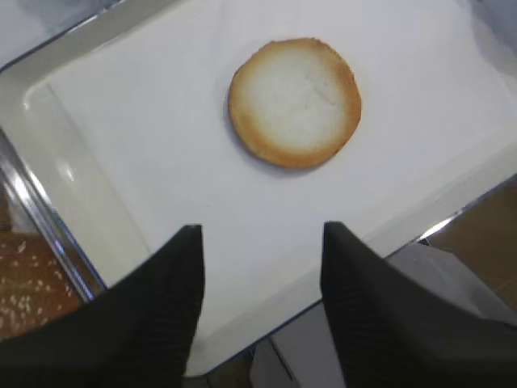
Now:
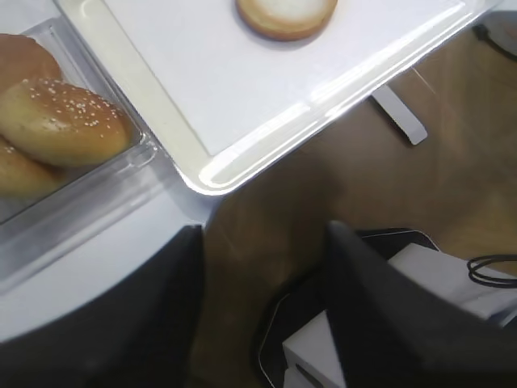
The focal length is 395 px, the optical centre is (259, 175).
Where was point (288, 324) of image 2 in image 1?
hidden
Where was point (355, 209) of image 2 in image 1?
hidden
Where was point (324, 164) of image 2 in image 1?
hidden
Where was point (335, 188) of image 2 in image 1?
hidden
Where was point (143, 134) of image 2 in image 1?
hidden
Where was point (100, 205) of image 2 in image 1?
hidden
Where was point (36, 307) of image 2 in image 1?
out of view
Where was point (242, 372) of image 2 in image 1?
hidden
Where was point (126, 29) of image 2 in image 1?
[85, 136]
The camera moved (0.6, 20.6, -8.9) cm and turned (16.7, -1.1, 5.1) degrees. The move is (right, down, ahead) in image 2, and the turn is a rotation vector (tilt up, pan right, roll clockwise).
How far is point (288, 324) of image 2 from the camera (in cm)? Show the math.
In image 1: hidden, so can't triangulate
Estimated depth ≈ 96.2 cm
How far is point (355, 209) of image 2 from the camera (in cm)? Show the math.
In image 1: hidden, so can't triangulate
Estimated depth ≈ 119.4 cm
